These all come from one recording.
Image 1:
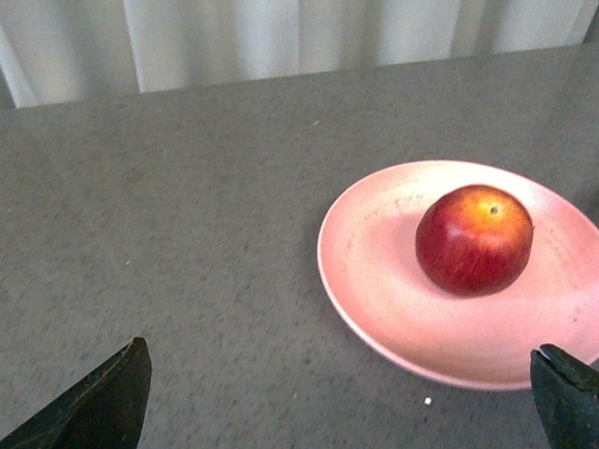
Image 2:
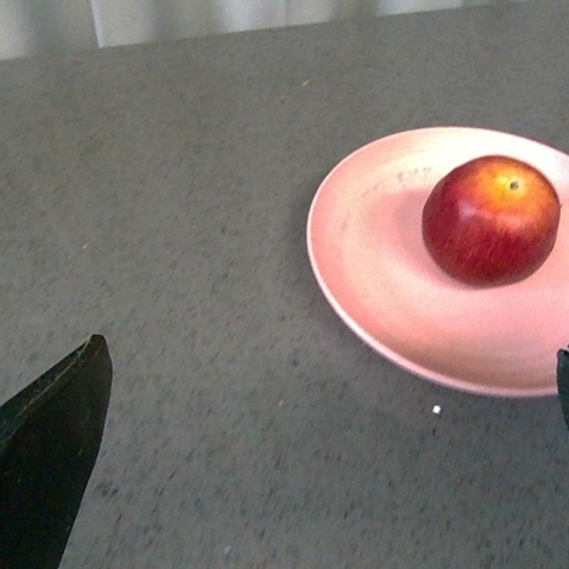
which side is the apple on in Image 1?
right

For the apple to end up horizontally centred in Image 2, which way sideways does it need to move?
left

